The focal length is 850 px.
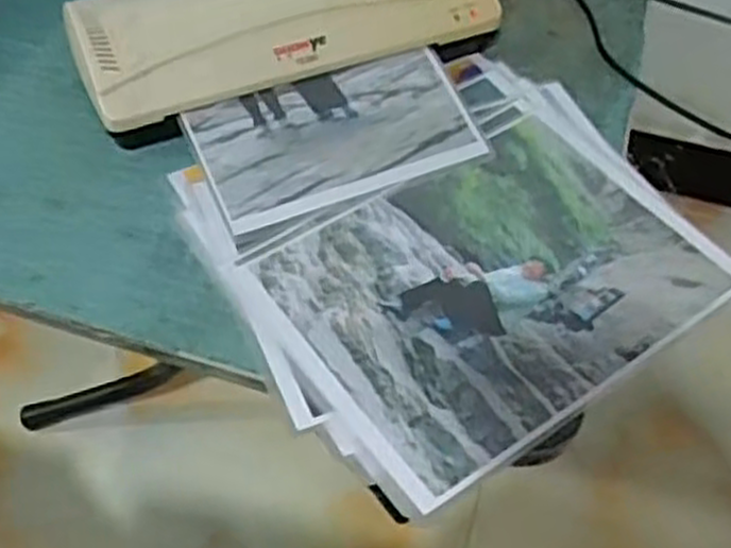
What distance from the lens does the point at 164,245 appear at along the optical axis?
601 mm

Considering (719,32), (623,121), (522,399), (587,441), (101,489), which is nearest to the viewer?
(522,399)

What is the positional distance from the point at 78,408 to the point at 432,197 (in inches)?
22.48

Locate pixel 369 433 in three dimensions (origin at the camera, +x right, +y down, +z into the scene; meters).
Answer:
(0.002, 0.097, 0.516)

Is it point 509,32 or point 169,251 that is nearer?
point 169,251

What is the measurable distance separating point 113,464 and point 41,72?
1.517 ft

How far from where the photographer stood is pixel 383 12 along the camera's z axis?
69.4 cm

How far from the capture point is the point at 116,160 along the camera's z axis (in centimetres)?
64.5

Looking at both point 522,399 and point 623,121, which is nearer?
point 522,399

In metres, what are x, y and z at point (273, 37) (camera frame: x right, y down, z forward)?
(-0.072, -0.186, 0.666)

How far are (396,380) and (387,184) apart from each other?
16.4 cm

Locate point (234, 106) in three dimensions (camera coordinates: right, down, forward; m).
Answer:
(-0.101, -0.129, 0.651)

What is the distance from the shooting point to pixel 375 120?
66.0 cm

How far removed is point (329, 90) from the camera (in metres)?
0.670

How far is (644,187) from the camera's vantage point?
0.655 m

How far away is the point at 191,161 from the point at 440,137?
193 millimetres

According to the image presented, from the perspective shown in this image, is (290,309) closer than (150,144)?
Yes

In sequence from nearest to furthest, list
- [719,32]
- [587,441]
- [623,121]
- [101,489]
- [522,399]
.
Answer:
[522,399]
[623,121]
[719,32]
[101,489]
[587,441]

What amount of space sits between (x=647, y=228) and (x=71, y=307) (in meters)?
0.416

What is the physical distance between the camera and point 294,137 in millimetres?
645

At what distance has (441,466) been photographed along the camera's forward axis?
1.660 feet

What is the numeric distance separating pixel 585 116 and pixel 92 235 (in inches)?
15.81

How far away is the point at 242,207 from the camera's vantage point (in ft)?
2.006
